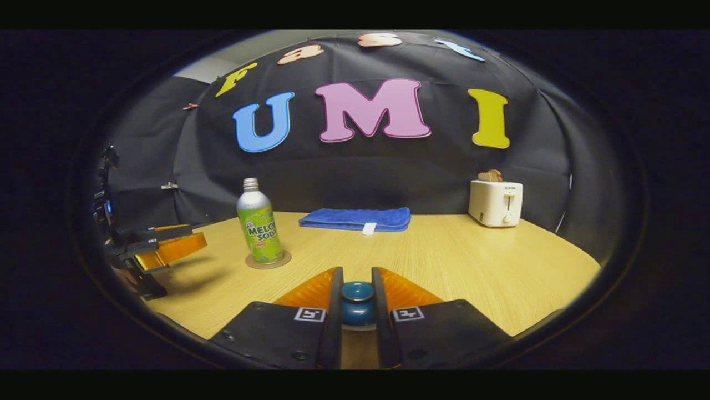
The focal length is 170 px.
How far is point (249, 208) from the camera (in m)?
0.233
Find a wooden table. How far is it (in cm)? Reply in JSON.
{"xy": [471, 266], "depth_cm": 22.3}
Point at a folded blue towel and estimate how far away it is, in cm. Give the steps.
Position in the image: (355, 219)
Endpoints: (298, 223), (410, 220)
Size in pixels = sqrt((410 - 298)**2 + (223 - 220)**2) = 112 px
Physical size ~ 35.3 cm
Depth = focal length * physical size / size in pixels = 170 * 35.3 / 112 = 53.6 cm
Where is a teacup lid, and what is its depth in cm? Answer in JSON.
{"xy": [358, 305], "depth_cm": 9.7}
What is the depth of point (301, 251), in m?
0.336
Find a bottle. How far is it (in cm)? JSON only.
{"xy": [259, 228], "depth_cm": 24.9}
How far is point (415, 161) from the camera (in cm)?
50.9
